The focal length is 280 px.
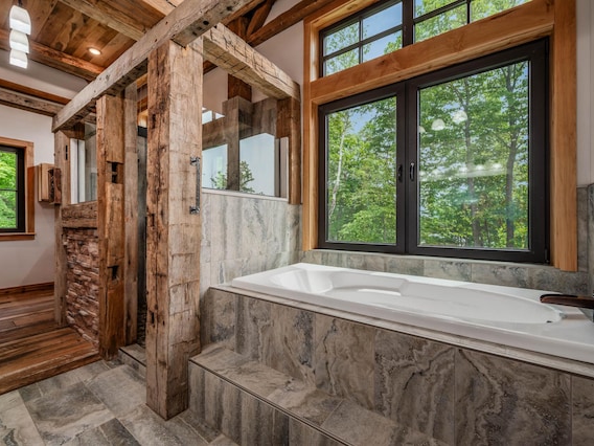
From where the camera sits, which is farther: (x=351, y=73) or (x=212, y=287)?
(x=351, y=73)

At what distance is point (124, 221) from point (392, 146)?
2.17 m

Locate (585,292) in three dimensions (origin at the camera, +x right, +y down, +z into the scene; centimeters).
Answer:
(154, 37, 159)

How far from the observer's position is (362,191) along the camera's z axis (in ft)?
8.11

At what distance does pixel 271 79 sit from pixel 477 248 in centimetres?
199

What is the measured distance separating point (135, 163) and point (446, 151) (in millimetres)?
2337

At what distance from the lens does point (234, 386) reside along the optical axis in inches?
50.8

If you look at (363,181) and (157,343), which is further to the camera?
(363,181)

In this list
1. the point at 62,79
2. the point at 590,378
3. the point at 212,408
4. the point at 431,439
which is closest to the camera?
the point at 590,378

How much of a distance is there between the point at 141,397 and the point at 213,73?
323 centimetres

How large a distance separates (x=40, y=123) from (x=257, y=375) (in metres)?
4.45

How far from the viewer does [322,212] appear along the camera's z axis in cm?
262

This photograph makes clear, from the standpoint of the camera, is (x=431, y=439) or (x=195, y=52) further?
(x=195, y=52)

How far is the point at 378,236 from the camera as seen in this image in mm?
2367

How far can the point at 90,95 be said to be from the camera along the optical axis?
83.3 inches

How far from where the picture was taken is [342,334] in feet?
3.87

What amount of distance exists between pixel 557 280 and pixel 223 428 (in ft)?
6.46

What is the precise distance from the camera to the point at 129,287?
2123mm

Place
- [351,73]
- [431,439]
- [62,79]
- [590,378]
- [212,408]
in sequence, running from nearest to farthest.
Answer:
[590,378] < [431,439] < [212,408] < [351,73] < [62,79]

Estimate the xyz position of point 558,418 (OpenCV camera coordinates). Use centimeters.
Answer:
(71, 53, 81)

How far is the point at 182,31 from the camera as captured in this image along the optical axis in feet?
4.60

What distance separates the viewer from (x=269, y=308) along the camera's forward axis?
1.41 m

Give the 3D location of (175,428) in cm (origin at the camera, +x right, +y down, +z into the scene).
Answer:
(-62, 103, 138)
